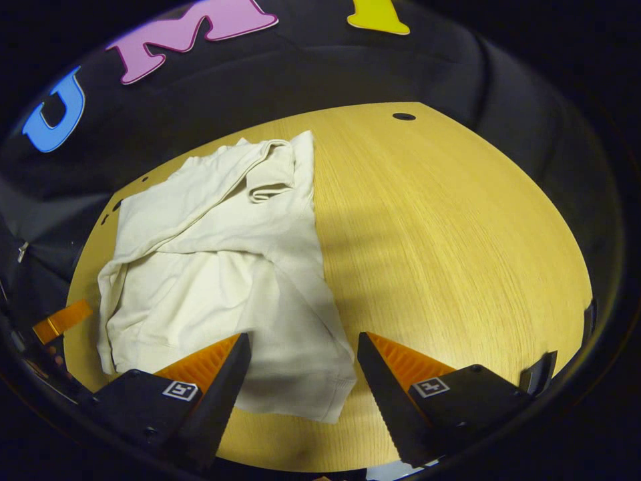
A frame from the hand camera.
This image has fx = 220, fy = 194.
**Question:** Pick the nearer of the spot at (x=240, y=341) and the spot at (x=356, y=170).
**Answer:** the spot at (x=240, y=341)

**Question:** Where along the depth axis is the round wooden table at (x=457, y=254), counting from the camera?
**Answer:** 189 millimetres

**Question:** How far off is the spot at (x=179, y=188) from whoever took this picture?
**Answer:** 322 millimetres

